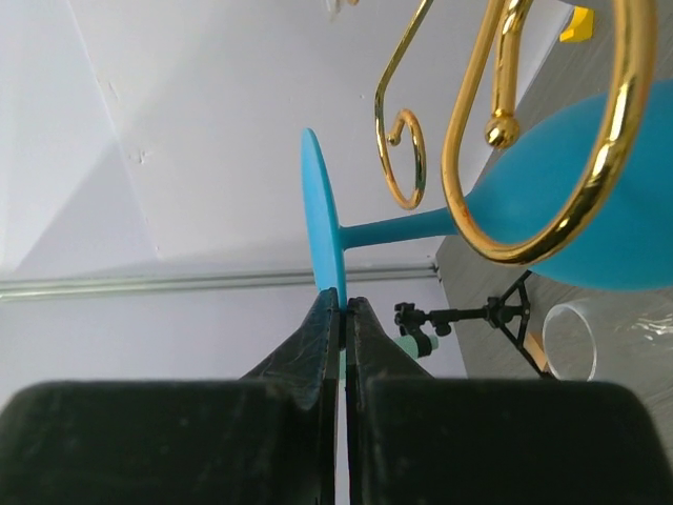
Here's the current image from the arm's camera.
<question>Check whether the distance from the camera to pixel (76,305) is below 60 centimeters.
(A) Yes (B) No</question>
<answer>(B) No</answer>
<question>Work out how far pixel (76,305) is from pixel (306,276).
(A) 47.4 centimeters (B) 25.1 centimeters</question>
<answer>(A) 47.4 centimeters</answer>
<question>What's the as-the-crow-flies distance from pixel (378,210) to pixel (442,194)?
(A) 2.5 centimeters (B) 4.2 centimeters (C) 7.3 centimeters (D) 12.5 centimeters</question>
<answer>(D) 12.5 centimeters</answer>
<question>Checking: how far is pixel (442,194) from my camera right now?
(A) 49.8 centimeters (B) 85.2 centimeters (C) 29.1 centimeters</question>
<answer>(B) 85.2 centimeters</answer>
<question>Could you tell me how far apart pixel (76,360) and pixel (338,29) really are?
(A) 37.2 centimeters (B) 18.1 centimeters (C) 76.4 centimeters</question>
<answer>(C) 76.4 centimeters</answer>
